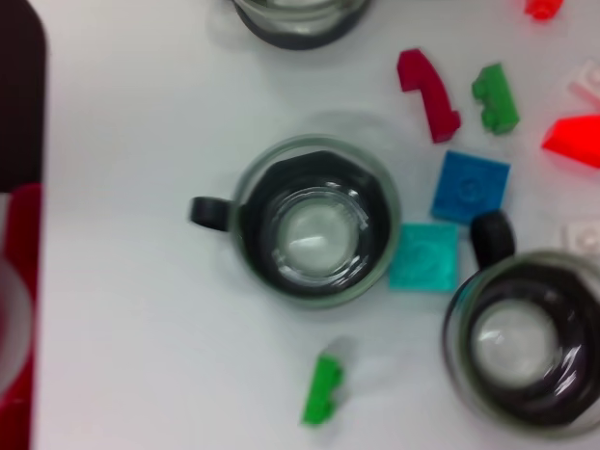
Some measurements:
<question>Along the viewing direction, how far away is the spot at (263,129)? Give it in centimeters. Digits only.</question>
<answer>31.9</answer>
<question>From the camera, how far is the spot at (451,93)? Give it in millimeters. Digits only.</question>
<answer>316</answer>
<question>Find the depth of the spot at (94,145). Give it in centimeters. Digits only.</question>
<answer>32.3</answer>
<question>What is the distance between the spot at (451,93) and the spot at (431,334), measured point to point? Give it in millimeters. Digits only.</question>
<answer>129</answer>
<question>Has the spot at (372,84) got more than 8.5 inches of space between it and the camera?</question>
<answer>yes</answer>
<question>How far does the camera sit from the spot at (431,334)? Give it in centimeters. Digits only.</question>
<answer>29.3</answer>
